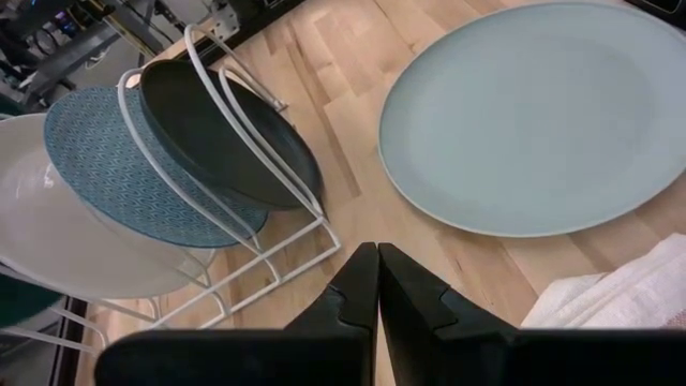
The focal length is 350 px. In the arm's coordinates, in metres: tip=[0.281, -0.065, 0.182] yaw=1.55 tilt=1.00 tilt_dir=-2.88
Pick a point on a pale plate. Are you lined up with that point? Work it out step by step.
Pale plate: at (48, 236)
Where the gripper would land if lowered straight down: (465, 354)
Offset right in the picture ≈ -0.311 m
Offset up in the picture ≈ 0.094 m
Picture right, in the arm's axes = (cos(yaw), sin(yaw)) = (cos(1.55), sin(1.55)) = (0.021, 1.000)
Picture up, in the arm's axes = (-sin(yaw), cos(yaw)) = (-1.000, 0.021)
Move = offset right × picture right + offset up × picture up = -0.311 × (0.021, 1.000) + 0.094 × (-1.000, 0.021) = (-0.101, -0.309) m
Target = tip + move = (0.281, -0.065) + (-0.101, -0.309) = (0.180, -0.374) m
Length of the move = √((-0.101)² + (-0.309)²) = 0.325 m
Lined up (within 0.02 m)? 0.325 ≥ 0.02, so no
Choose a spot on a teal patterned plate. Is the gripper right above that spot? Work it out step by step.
Teal patterned plate: at (118, 161)
Where the gripper would land if lowered straight down: (465, 354)
Offset right in the picture ≈ -0.245 m
Offset up in the picture ≈ 0.150 m
Picture right, in the arm's axes = (cos(yaw), sin(yaw)) = (cos(1.55), sin(1.55)) = (0.021, 1.000)
Picture up, in the arm's axes = (-sin(yaw), cos(yaw)) = (-1.000, 0.021)
Move = offset right × picture right + offset up × picture up = -0.245 × (0.021, 1.000) + 0.150 × (-1.000, 0.021) = (-0.155, -0.242) m
Target = tip + move = (0.281, -0.065) + (-0.155, -0.242) = (0.126, -0.307) m
Length of the move = √((-0.155)² + (-0.242)²) = 0.287 m
Lined up (within 0.02 m)? 0.287 ≥ 0.02, so no
